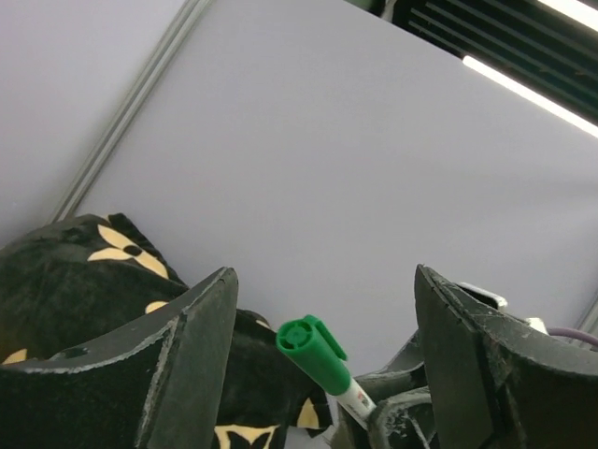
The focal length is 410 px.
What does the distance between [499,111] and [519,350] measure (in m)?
0.826

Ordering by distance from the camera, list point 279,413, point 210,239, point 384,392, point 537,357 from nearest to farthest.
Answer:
point 537,357, point 384,392, point 279,413, point 210,239

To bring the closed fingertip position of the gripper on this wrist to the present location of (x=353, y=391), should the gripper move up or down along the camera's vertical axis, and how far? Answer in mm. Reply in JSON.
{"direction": "down", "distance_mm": 45}

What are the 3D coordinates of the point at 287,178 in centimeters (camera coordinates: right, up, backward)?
(-2.3, 9.7, -85.0)

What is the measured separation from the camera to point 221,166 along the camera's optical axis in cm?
87.8

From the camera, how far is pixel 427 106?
799 millimetres

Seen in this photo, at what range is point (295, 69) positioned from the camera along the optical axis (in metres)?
0.854

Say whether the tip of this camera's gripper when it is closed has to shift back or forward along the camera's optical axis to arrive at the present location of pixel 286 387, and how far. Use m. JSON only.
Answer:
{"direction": "forward", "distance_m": 0.561}

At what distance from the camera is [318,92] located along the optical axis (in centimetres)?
84.3

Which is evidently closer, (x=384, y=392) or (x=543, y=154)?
(x=384, y=392)

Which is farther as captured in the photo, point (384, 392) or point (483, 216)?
point (483, 216)

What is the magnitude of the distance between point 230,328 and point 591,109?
9.865ft

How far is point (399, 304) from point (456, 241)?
0.168 meters

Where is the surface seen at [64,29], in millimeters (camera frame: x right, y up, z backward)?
(-389, 325, -693)

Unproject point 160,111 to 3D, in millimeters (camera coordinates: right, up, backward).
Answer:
(-304, 248, -908)

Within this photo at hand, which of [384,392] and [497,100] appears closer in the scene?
[384,392]

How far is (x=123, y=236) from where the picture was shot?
0.819 meters

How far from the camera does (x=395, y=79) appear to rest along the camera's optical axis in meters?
0.813

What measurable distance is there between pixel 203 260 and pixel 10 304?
1.109 ft

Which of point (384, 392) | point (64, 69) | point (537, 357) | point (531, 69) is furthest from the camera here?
point (531, 69)

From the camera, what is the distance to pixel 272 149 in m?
0.858

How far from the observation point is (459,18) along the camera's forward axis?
241.5 cm

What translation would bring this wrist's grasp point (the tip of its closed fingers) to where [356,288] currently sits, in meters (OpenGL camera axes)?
(0.107, -0.110, -0.665)

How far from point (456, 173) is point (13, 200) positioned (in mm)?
859

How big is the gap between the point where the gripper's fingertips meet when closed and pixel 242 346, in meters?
0.605

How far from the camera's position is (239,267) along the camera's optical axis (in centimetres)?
86.2

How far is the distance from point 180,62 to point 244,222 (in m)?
0.383
